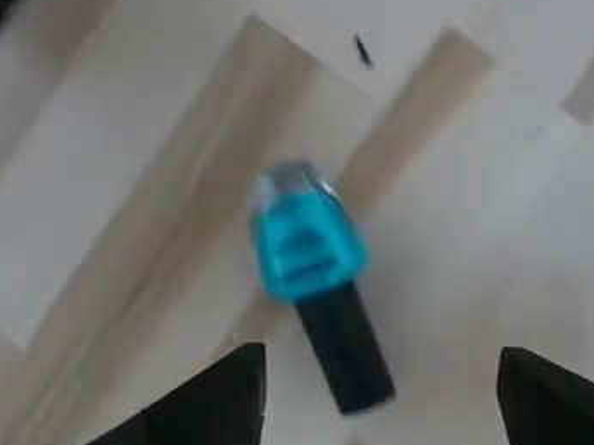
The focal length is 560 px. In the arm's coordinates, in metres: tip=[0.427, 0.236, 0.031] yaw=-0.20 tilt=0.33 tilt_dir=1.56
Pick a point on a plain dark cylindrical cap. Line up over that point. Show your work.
Plain dark cylindrical cap: pixel (332, 311)
Spot straight below the gripper: (382, 342)
Offset right in the picture: about -0.013 m
Offset up in the picture: about 0.008 m
Picture right, in the arm's axes = (cos(yaw), sin(yaw)) = (cos(-0.20), sin(-0.20)) = (0.980, -0.199)
Picture up, in the arm's axes = (-sin(yaw), cos(yaw)) = (0.199, 0.980)
Move = offset right * picture right + offset up * picture up = -0.013 * (0.980, -0.199) + 0.008 * (0.199, 0.980) = (-0.011, 0.010) m
Goal = tip + move = (0.427, 0.236) + (-0.011, 0.010) = (0.416, 0.246) m
Length of the move = sqrt((-0.011)^2 + 0.010^2) = 0.015 m
Lined up to begin with (within 0.02 m)? 0.015 < 0.02, so yes
